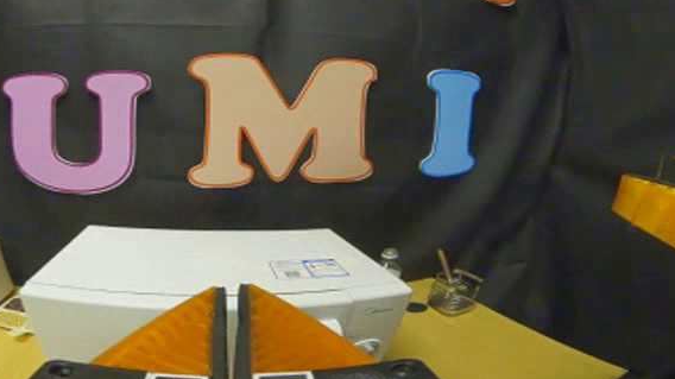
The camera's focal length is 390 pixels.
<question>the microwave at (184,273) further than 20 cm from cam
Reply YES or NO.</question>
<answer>YES</answer>
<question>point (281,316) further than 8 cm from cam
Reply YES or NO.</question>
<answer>YES</answer>
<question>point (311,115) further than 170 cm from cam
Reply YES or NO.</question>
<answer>NO</answer>
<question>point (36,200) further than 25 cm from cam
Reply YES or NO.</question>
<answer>YES</answer>
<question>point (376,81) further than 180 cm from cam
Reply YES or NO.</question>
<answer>NO</answer>
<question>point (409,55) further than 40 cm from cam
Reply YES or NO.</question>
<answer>YES</answer>
